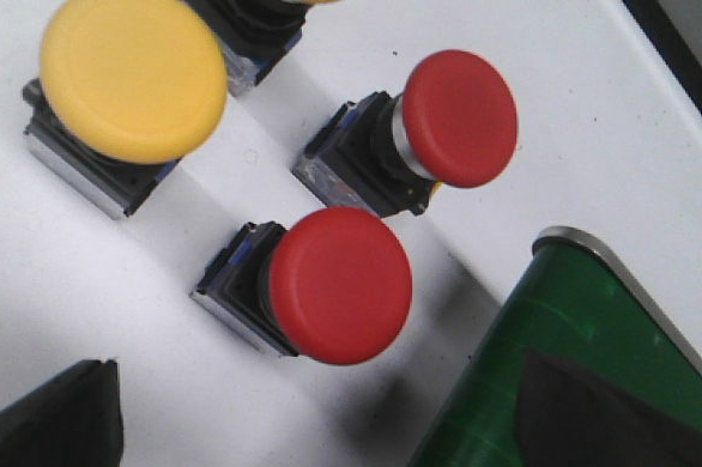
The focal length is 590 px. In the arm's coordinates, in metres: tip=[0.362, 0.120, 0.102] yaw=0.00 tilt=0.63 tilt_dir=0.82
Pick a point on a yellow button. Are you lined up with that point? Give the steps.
Yellow button: at (133, 71)
Spot straight below the gripper: (186, 378)
Gap right in the picture ≈ -0.035 m
Gap up in the picture ≈ 0.073 m
Picture right, in the arm's axes = (cos(yaw), sin(yaw)) = (cos(0.00), sin(0.00)) = (1.000, 0.000)
Picture up, in the arm's axes = (-sin(yaw), cos(yaw)) = (0.000, 1.000)
Move = gap right × picture right + gap up × picture up = -0.035 × (1.000, 0.000) + 0.073 × (0.000, 1.000) = (-0.035, 0.073) m
New position = tip + move = (0.362, 0.120) + (-0.035, 0.073) = (0.327, 0.193) m
Length of the move = √((-0.035)² + 0.073²) = 0.081 m
Lined up (within 0.02 m)? 0.081 ≥ 0.02, so no
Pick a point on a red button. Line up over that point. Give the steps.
Red button: at (340, 274)
Spot straight below the gripper: (186, 378)
Gap right in the picture ≈ 0.015 m
Gap up in the picture ≈ 0.033 m
Picture right, in the arm's axes = (cos(yaw), sin(yaw)) = (cos(0.00), sin(0.00)) = (1.000, 0.000)
Picture up, in the arm's axes = (-sin(yaw), cos(yaw)) = (0.000, 1.000)
Move = gap right × picture right + gap up × picture up = 0.015 × (1.000, 0.000) + 0.033 × (0.000, 1.000) = (0.015, 0.033) m
New position = tip + move = (0.362, 0.120) + (0.015, 0.033) = (0.377, 0.153) m
Length of the move = √(0.015² + 0.033²) = 0.036 m
Lined up already (within 0.02 m)? 0.036 ≥ 0.02, so no
